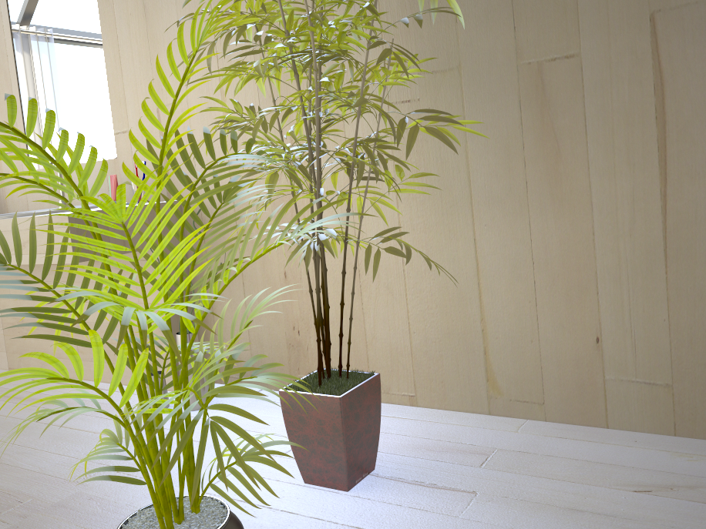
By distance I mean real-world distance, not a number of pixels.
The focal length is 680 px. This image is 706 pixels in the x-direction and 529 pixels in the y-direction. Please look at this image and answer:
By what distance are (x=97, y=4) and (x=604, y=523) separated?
273cm

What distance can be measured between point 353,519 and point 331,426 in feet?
0.74

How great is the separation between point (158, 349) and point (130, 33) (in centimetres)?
133

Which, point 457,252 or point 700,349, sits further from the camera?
point 457,252

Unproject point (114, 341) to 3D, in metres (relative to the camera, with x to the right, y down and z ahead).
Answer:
(-1.03, 0.33, 2.98)

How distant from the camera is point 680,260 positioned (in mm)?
1849

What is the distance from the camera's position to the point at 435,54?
6.95ft

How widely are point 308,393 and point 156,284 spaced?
72 centimetres

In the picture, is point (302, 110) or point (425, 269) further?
point (425, 269)

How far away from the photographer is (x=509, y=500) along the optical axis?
5.50ft

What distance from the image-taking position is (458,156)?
214cm

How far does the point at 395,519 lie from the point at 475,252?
0.87 m

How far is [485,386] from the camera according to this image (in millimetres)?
2225

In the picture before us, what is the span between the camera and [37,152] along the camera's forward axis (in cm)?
114

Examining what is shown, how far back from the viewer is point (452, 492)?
5.73 ft

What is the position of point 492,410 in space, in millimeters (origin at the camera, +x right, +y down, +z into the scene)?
(448, 470, 2227)

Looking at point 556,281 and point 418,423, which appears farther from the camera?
point 418,423

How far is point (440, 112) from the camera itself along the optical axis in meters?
1.65

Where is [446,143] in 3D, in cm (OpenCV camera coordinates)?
(22, -28, 158)

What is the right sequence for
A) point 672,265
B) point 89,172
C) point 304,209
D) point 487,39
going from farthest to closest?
point 487,39 > point 672,265 > point 304,209 > point 89,172

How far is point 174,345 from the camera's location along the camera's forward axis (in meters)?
0.94

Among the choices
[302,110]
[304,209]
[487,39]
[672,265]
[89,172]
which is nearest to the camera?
[89,172]

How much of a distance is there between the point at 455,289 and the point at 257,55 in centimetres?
113
